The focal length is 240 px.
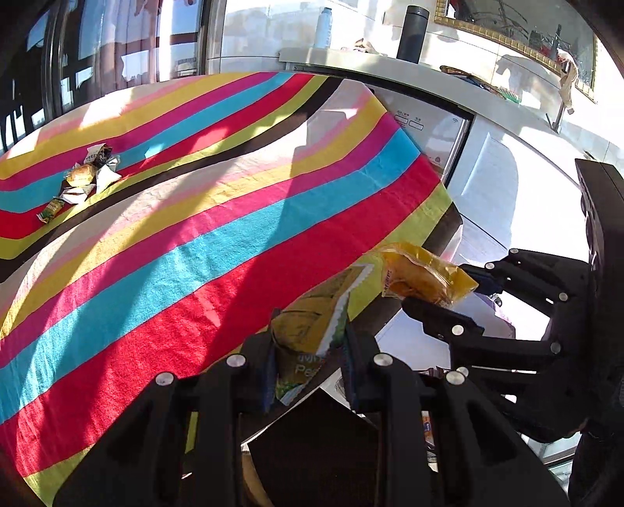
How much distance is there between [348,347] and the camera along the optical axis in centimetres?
9.0

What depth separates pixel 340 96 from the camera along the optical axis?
43.2 cm

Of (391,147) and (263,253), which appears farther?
(391,147)

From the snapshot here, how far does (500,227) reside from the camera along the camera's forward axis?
0.418 meters

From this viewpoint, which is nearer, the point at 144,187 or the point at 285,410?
the point at 285,410

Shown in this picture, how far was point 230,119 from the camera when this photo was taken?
46.3cm

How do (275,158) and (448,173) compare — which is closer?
(275,158)

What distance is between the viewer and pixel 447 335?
112 mm

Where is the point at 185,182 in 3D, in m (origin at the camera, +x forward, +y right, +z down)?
(0.323, -0.193, -0.113)

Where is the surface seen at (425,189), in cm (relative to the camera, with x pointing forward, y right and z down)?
(39.3, 21.0, -12.2)

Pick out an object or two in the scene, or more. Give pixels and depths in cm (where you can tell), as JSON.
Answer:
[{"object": "green snack packet", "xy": [312, 323], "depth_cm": 9.0}, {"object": "white counter", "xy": [389, 62], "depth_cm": 39.3}, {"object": "striped cloth", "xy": [195, 234], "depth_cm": 24.4}, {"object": "dark flask", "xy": [413, 33]}]

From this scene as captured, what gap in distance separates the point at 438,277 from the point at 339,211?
194 millimetres

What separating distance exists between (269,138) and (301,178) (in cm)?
16.0

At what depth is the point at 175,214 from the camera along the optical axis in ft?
0.869

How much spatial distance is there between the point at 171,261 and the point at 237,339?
0.361ft

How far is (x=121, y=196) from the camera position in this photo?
285 millimetres

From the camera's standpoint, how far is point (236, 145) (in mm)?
431

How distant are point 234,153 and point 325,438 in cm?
49.6
